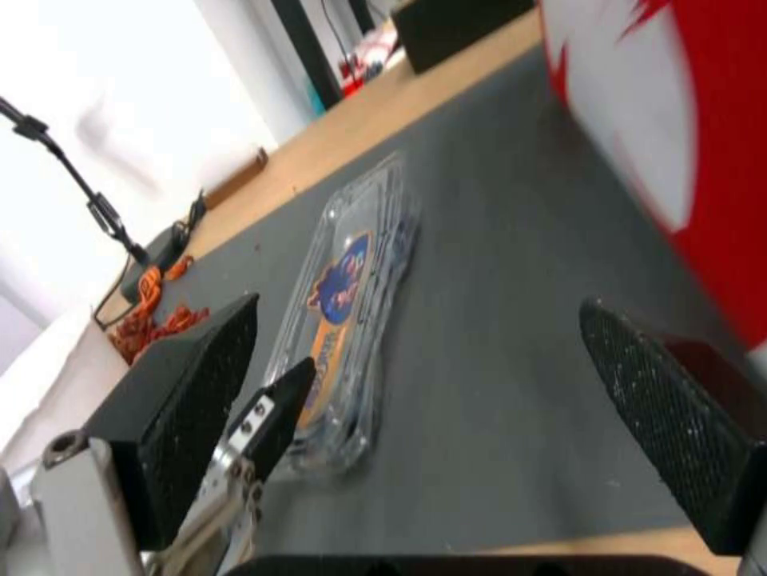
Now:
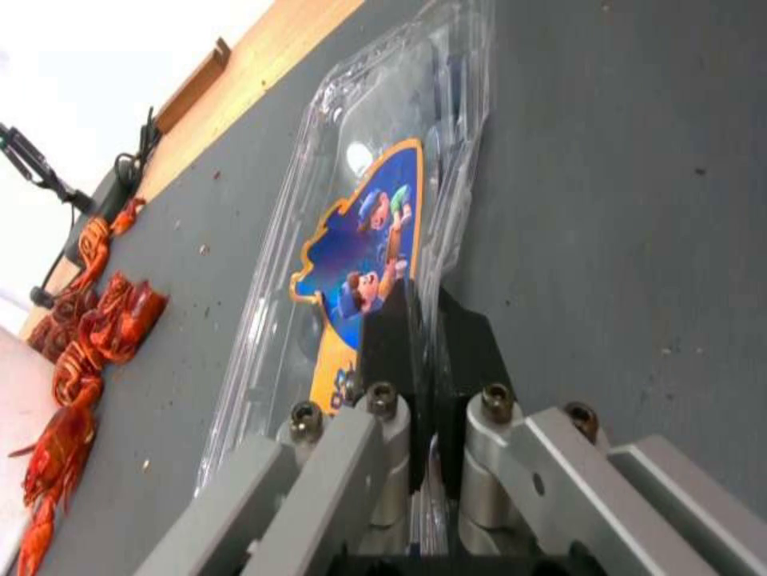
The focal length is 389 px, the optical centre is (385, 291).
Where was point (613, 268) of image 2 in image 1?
[456, 309]
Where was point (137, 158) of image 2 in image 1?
[187, 226]
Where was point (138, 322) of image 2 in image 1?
hidden
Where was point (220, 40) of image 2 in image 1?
[261, 149]
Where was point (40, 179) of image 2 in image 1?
[113, 232]
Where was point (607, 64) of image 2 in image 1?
[474, 220]
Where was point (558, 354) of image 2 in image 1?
[430, 343]
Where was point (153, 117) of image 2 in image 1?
[203, 196]
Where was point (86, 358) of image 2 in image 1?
hidden
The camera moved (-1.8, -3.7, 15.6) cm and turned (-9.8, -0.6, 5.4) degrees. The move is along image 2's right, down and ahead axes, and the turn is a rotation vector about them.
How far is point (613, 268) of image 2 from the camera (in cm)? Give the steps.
Same point in image 1: (456, 309)
Lens distortion: small
Corrected for the turn = (456, 309) rotated by (9.8, 0.6, -5.4) degrees = (459, 235)
Parallax in x = 459 - 613 = -154 px
Pixels from centre = 459 - 385 = 74 px
Depth = (focal length * move right - pixels from centre * move ahead) / parallax = (389 * (-1.8) - 74 * 15.6) / (-154) = (-700.2 - 1154.4) / (-154) = -1854.6 / (-154) = 12.0 cm
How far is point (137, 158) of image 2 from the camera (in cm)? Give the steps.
Same point in image 1: (187, 226)
Lens distortion: small, but non-square pixels can throw off triangulation
Estimated depth ≈ 58.4 cm
